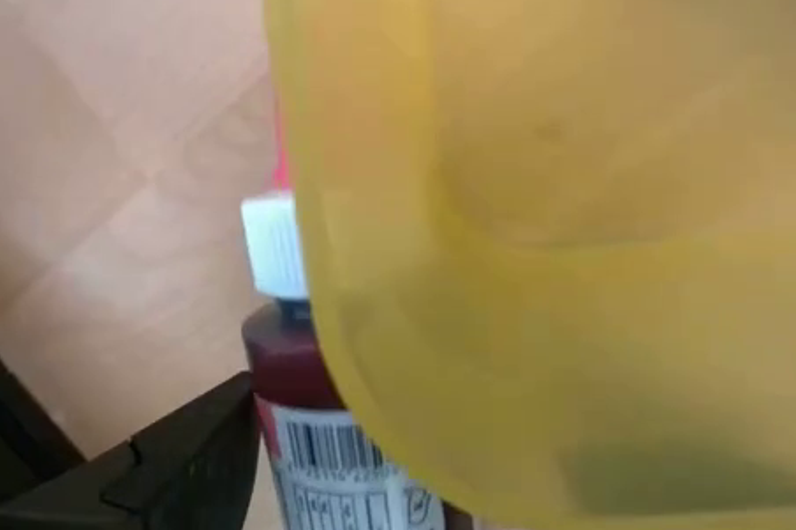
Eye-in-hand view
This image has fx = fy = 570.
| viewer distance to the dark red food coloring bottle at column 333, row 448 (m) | 0.08 |
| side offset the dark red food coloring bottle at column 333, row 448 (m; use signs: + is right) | -0.01 |
